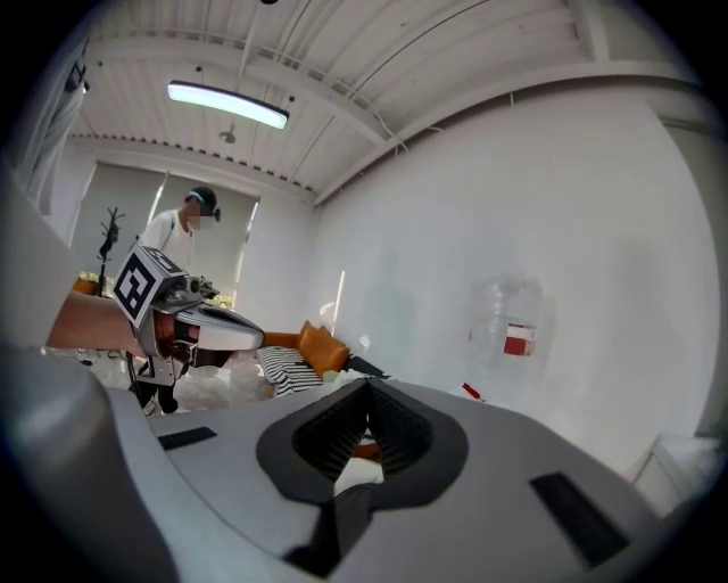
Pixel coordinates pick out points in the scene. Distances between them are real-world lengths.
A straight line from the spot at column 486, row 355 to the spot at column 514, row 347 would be 10 cm long.
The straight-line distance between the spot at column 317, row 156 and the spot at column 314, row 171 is 35 cm.
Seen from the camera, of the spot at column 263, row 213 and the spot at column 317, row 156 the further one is the spot at column 263, row 213.
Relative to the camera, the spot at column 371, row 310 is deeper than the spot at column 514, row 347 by 97 cm.
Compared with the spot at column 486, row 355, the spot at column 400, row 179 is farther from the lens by 91 cm.
